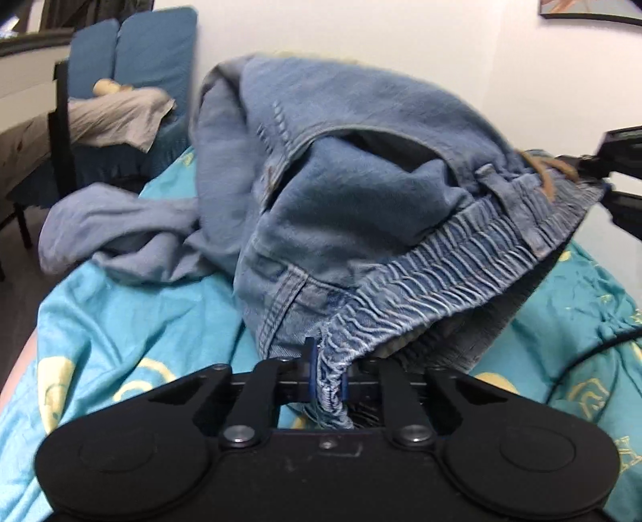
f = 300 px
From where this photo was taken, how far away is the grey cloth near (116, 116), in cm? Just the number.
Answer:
58.4
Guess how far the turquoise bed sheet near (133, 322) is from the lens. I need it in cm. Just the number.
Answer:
21.2
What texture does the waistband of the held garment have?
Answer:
Gathered, ribbed elastic ridges
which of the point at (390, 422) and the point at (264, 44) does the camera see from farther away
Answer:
point at (264, 44)
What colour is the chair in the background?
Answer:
The chair is dark blue.
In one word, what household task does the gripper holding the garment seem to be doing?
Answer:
Folding
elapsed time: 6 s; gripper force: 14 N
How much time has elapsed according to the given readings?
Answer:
The elapsed time is 6 s.
